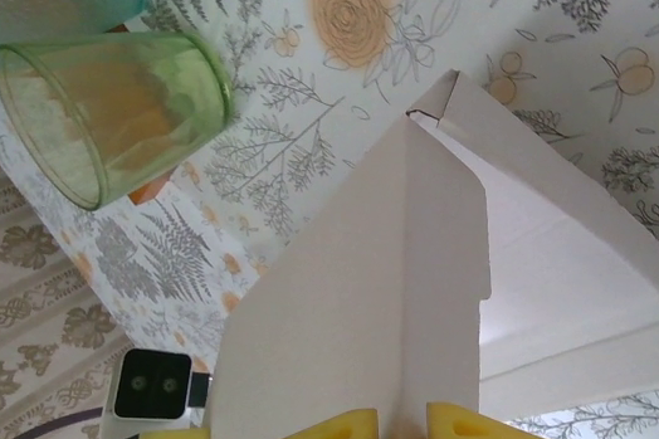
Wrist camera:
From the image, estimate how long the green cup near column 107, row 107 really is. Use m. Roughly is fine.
Roughly 0.11 metres at its longest.
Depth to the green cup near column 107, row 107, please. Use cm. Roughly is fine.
Looks like 22 centimetres.
